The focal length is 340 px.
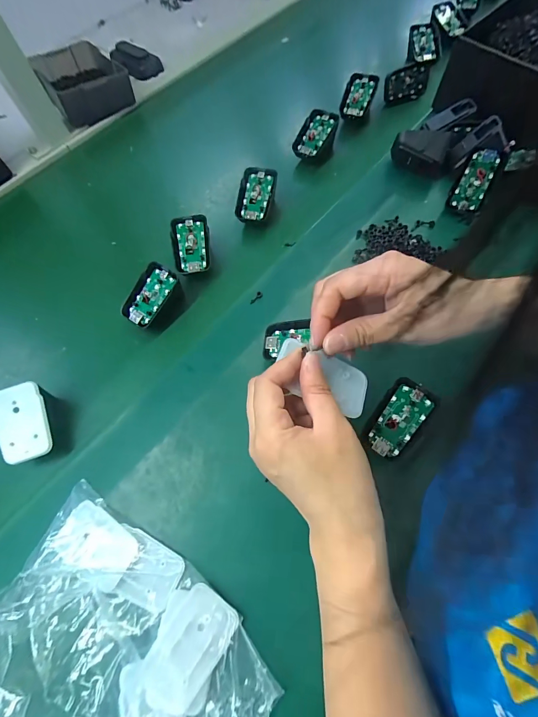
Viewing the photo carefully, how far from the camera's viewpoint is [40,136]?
51.0 centimetres

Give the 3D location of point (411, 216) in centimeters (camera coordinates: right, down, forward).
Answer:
(17.8, -17.7, 42.3)

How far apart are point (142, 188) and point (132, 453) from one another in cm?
51.9

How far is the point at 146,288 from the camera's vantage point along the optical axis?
0.372m

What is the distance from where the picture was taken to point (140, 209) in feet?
2.084

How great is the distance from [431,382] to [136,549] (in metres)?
0.285

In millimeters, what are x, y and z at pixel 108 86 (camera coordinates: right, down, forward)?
(-241, -408, 507)

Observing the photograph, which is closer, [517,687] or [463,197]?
[517,687]

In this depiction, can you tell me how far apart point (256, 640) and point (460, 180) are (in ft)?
1.663

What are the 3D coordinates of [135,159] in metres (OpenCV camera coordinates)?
(-0.235, -0.349, 0.594)

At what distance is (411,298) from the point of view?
0.218m

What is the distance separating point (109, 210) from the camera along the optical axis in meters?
0.601

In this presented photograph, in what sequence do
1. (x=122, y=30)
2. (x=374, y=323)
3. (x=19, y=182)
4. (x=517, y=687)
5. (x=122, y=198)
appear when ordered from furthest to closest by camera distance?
(x=122, y=30)
(x=122, y=198)
(x=19, y=182)
(x=374, y=323)
(x=517, y=687)

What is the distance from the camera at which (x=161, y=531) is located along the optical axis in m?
0.288

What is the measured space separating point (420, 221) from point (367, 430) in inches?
11.09

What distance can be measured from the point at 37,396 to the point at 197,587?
0.721 ft

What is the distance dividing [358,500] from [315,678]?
16.7cm

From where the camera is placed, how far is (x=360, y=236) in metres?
0.412

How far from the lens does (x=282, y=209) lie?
45.0 cm

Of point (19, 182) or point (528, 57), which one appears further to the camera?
point (19, 182)

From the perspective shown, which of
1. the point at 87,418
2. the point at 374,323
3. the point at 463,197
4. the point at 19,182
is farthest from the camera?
the point at 19,182

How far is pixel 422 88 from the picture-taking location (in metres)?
0.527

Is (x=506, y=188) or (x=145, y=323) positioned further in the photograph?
(x=506, y=188)
